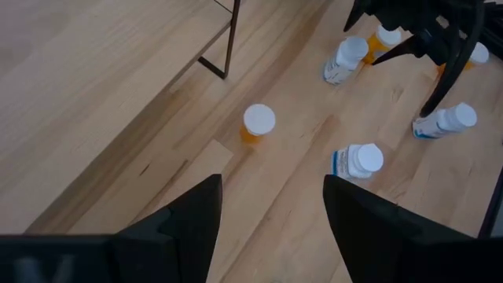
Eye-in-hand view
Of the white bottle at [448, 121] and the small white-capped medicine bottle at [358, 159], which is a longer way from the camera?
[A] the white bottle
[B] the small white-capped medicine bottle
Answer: A
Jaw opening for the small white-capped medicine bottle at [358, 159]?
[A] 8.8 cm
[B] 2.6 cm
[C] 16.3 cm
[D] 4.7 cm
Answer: D
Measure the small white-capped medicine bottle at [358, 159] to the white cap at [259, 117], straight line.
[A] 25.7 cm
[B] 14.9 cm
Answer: B
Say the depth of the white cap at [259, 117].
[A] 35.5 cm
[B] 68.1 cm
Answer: A
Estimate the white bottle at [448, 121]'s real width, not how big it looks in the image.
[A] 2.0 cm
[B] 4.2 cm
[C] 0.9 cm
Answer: B
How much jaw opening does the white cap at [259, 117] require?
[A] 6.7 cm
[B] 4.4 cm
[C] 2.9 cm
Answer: B
